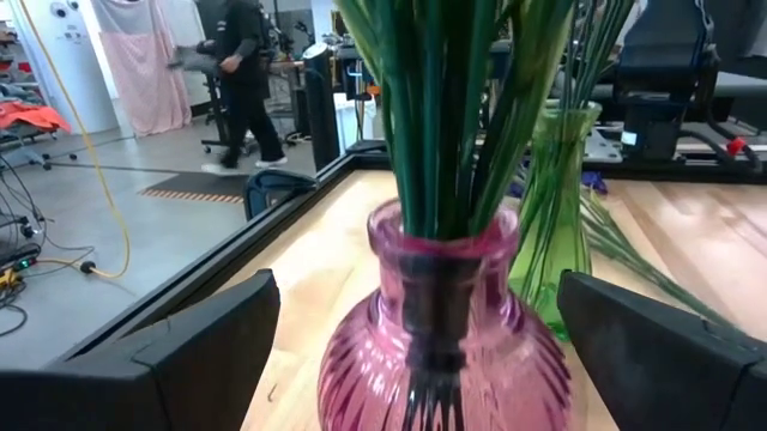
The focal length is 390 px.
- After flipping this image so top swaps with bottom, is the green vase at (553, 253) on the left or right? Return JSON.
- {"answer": "right"}
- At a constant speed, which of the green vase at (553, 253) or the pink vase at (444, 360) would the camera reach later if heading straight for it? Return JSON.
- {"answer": "the green vase"}
